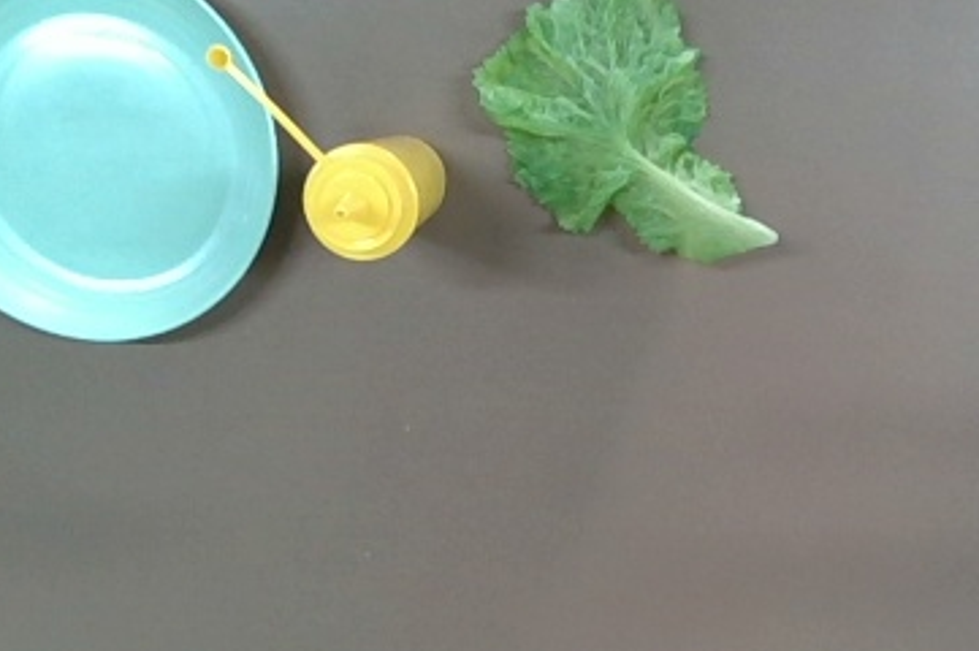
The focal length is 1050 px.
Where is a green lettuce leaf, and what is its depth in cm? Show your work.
Position in the image: (592, 93)
Edges: (518, 181), (705, 101)
Size in the image = √((705 - 518)² + (181 - 101)²) = 203 px
True size ≈ 10.8 cm
Depth = focal length · true size / size in the image = 1050 · 10.8 / 203 = 55.9 cm
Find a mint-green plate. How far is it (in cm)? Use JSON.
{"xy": [88, 172], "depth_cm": 55.8}
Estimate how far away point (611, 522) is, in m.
0.63
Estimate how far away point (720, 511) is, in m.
0.63
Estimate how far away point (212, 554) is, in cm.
62.9
